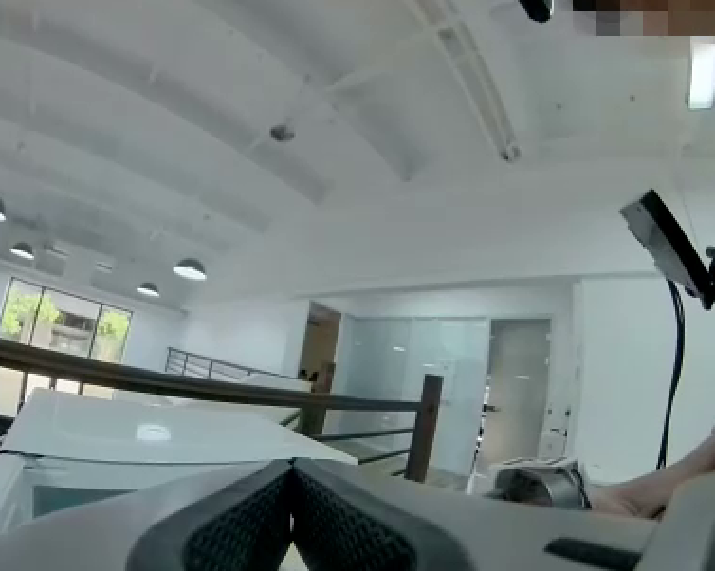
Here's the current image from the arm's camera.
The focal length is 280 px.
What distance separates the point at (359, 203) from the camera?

13.6 feet

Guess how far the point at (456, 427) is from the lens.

14.6 feet

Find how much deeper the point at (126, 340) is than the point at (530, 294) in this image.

3.8 feet

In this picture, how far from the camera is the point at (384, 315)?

18.9 feet

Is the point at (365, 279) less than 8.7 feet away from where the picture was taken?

no

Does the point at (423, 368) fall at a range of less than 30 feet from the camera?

yes

